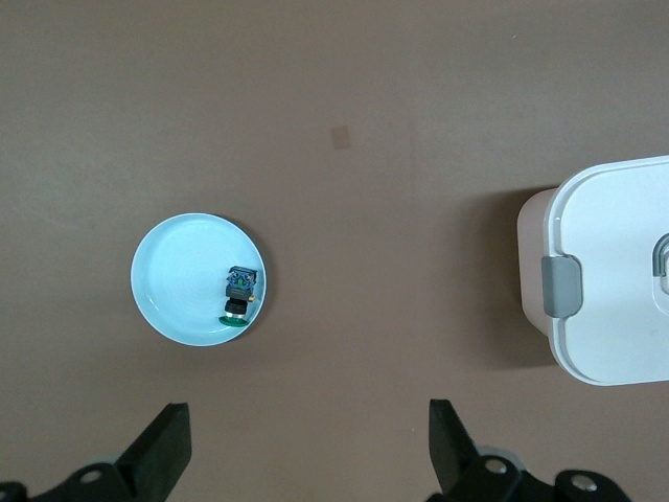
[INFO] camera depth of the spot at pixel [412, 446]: 24 in.
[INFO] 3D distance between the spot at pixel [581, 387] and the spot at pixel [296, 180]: 20 in.
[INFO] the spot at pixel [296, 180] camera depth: 22 in.
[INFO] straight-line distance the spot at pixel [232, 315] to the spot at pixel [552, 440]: 20 in.
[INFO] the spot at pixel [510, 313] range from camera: 23 in.
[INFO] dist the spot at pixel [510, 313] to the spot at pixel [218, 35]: 22 in.
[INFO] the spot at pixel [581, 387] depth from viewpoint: 23 in.
